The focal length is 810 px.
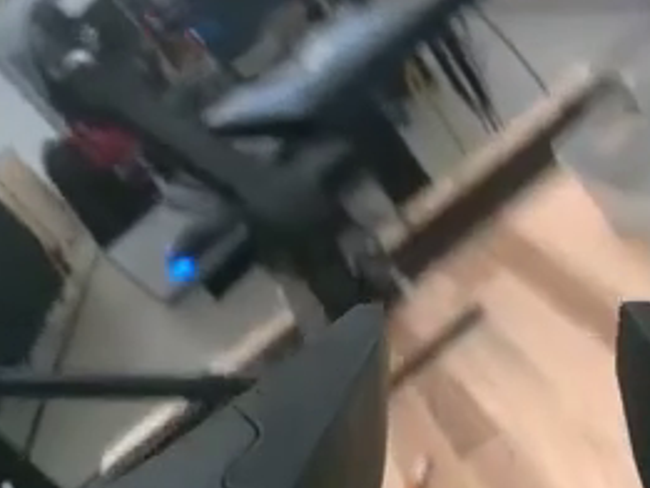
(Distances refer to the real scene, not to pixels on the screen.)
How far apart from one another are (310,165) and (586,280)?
2.123ft

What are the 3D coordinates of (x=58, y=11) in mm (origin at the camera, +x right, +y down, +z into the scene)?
(-248, -221, 783)

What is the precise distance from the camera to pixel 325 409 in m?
0.077

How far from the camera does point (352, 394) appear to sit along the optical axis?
8.6 centimetres

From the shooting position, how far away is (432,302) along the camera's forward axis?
0.789 m

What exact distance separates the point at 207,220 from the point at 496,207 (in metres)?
0.519

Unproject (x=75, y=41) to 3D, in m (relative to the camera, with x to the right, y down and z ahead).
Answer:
(-0.236, -0.196, 0.797)

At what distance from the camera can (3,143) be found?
16.403ft

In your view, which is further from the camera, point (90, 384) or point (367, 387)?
point (90, 384)

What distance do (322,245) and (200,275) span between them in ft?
1.227

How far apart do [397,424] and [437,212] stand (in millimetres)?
305

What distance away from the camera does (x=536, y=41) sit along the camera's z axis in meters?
4.080

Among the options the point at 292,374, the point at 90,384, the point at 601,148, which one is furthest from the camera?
the point at 90,384

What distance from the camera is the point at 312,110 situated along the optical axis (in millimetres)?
1197

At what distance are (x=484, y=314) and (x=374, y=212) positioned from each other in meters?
0.413

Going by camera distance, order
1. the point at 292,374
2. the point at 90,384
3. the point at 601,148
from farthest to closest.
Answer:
the point at 90,384 → the point at 601,148 → the point at 292,374

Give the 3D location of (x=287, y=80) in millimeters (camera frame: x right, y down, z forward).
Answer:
(-61, -285, 1412)

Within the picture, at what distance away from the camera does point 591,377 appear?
1.806ft

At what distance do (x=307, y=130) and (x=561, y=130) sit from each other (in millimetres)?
462

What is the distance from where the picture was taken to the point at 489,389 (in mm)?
618

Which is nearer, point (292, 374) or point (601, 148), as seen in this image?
point (292, 374)

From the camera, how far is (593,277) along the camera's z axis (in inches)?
25.13

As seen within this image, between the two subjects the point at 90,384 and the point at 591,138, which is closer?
the point at 591,138
